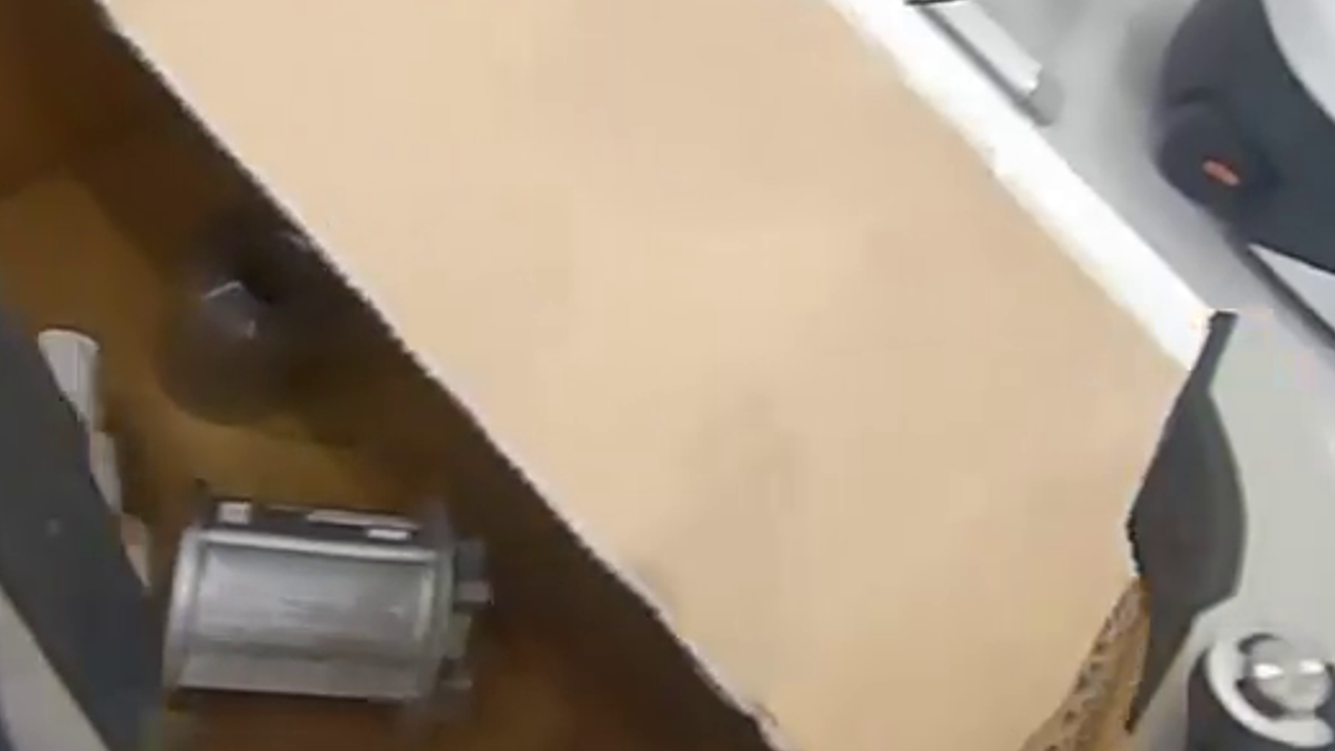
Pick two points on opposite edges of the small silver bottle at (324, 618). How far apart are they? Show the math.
Real size ≈ 3.9 cm
Opposite edges: (319, 698), (332, 510)
Size in pixels = √((332 - 319)² + (698 - 510)²) = 188 px
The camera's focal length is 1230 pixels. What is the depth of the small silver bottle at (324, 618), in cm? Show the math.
Depth = focal length · real size / size in pixels = 1230 · 3.9 / 188 = 25.5 cm
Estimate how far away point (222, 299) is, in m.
0.27
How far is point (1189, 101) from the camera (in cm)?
173.8
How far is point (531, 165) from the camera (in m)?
0.20
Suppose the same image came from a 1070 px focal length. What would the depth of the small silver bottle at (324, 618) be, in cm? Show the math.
Depth = focal length · real size / size in pixels = 1070 · 3.9 / 188 = 22.2 cm
